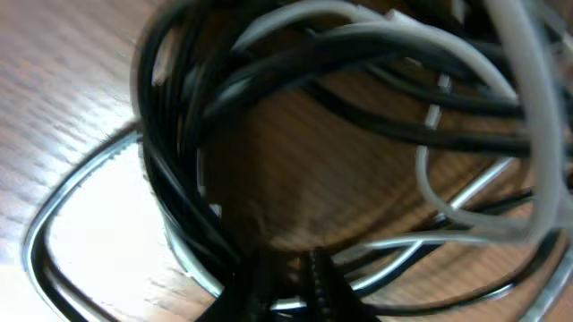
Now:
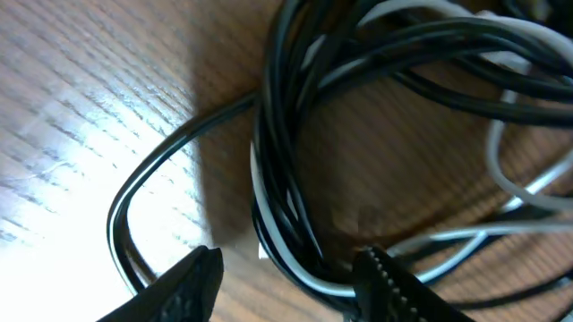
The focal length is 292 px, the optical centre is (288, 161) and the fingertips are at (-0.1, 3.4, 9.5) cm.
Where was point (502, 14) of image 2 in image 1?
[414, 16]
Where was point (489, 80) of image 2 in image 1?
[404, 92]
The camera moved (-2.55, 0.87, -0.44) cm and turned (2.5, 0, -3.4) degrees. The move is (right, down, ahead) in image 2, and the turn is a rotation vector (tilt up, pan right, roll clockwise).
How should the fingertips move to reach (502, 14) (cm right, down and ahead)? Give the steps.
Same point in image 1: (414, 16)
Lens distortion: small
Without the rotation = (414, 16) rotated by (-2.5, 0, 3.4) degrees = (419, 39)
Shift in x = 419 - 502 = -83 px
Pixels from centre = 419 - 288 = 131 px
Depth = (focal length * move right - pixels from centre * move ahead) / shift = (292 * (-2.55) - 131 * (-0.44)) / (-83) = (-744.6 - (-57.64)) / (-83) = -686.96 / (-83) = 8.3 cm
Right of the camera = (x - centre x) * depth / focal length = (502 - 288) * 8.3 / 292 = 6.1 cm
Down from the camera = (y - centre y) * depth / focal length = (14 - 161) * 8.3 / 292 = -4.2 cm
From the fingertips = (right, down, depth) - fingertips = (6.1, -4.2, 8.3) - (-0.1, 3.4, 9.5) = (6.2, -7.6, -1.2) cm
Would closing now pinch that exact spot? no
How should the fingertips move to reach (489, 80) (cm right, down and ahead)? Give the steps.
Same point in image 1: (404, 92)
Lens distortion: small
Without the rotation = (404, 92) rotated by (-2.5, 0, 3.4) degrees = (406, 112)
Shift in x = 406 - 489 = -83 px
Pixels from centre = 406 - 288 = 118 px
Depth = (focal length * move right - pixels from centre * move ahead) / shift = (292 * (-2.55) - 118 * (-0.44)) / (-83) = (-744.6 - (-51.92)) / (-83) = -692.68 / (-83) = 8.3 cm
Right of the camera = (x - centre x) * depth / focal length = (489 - 288) * 8.3 / 292 = 5.7 cm
Down from the camera = (y - centre y) * depth / focal length = (80 - 161) * 8.3 / 292 = -2.3 cm
From the fingertips = (right, down, depth) - fingertips = (5.7, -2.3, 8.3) - (-0.1, 3.4, 9.5) = (5.8, -5.7, -1.2) cm
Would closing now pinch that exact spot? no
